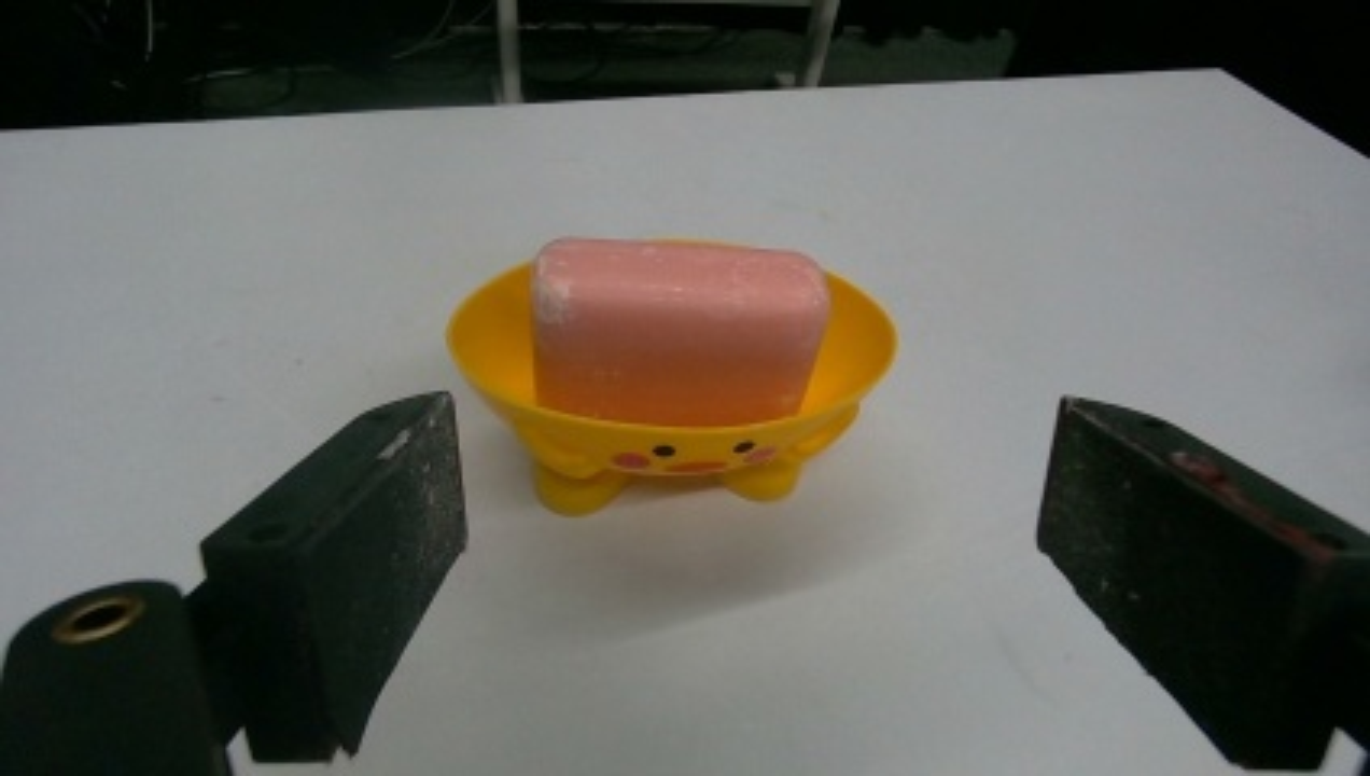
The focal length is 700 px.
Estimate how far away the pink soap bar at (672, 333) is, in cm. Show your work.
True size: about 7.3 cm
Edges: (535, 328), (819, 340)
Size in the image = sqrt((819 - 535)^2 + (340 - 328)^2) = 284 px
Distance from the camera = focal length * true size / size in the image = 700 * 7.3 / 284 = 18.0 cm
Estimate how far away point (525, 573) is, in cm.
20.4
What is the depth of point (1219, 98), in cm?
51.0
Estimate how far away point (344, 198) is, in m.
0.304
